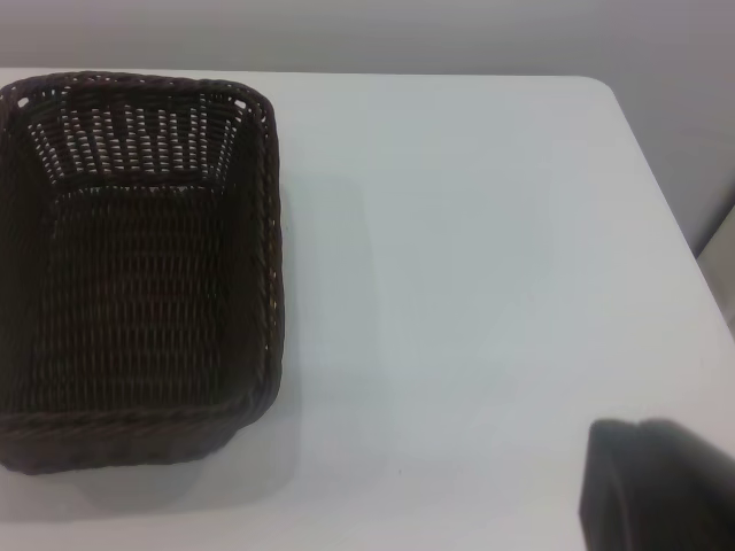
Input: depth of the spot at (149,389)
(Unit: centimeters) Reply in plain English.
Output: The spot at (149,389) has a depth from the camera of 49.7 centimeters.
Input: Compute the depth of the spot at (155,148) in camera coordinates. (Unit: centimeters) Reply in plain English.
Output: Looking through the camera, the spot at (155,148) is about 59.9 centimeters away.
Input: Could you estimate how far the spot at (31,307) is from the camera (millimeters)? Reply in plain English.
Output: In camera coordinates, the spot at (31,307) has a depth of 527 millimeters.
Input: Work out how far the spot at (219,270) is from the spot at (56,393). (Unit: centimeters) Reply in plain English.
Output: Between the spot at (219,270) and the spot at (56,393), the distance is 15.1 centimeters.
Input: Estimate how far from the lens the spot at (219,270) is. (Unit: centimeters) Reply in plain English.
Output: The distance from the camera to the spot at (219,270) is 56.5 centimeters.
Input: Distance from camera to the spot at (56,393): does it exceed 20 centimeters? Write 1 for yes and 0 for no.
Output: 1
